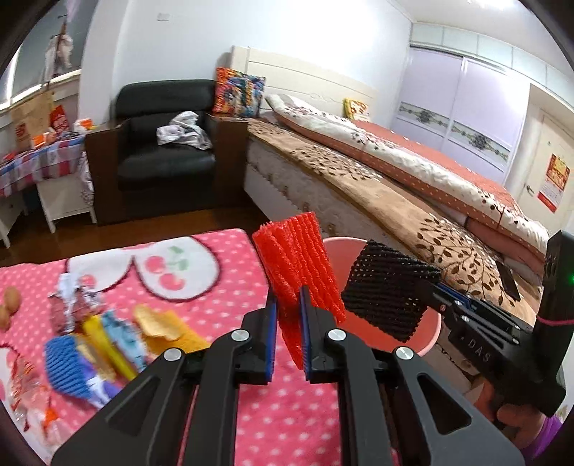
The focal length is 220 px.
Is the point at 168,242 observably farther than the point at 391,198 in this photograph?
No

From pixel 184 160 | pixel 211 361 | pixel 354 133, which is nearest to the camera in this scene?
pixel 211 361

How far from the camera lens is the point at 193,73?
1239 millimetres

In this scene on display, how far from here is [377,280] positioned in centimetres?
20.6

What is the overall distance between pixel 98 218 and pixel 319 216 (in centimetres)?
118.2

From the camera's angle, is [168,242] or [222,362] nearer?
[222,362]

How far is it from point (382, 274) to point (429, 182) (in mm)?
616

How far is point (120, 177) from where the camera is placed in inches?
33.22

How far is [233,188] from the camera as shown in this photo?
126.5 centimetres

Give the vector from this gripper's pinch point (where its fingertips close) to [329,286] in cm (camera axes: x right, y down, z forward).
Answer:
(2.8, -0.1, 1.5)

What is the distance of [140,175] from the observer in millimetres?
900

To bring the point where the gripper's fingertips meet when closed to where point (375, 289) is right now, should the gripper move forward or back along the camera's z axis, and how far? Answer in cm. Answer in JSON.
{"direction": "forward", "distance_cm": 7.4}

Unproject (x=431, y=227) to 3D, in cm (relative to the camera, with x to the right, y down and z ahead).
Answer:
(39.3, -2.5, 51.2)

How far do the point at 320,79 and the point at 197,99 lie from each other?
1153 millimetres

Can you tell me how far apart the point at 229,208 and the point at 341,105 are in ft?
5.290

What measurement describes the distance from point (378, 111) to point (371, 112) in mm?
191

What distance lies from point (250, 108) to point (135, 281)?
5.061 feet

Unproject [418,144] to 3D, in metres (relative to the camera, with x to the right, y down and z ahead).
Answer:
(1.098, -0.772, 1.507)

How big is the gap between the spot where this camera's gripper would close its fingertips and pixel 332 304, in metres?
0.034

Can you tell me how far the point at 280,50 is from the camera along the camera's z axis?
4.488 feet

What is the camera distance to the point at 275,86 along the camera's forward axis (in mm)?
1518

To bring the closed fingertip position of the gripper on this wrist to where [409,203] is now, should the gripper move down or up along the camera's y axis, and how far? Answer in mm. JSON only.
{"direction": "up", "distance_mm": 136}

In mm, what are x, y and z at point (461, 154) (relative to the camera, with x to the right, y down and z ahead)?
(2039, -962, 1869)

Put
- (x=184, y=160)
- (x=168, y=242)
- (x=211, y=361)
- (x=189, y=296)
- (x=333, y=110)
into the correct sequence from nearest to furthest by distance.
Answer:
(x=211, y=361) → (x=189, y=296) → (x=168, y=242) → (x=184, y=160) → (x=333, y=110)

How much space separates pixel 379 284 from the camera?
204 millimetres

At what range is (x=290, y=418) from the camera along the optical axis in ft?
0.495

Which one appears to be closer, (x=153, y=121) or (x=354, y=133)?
(x=354, y=133)
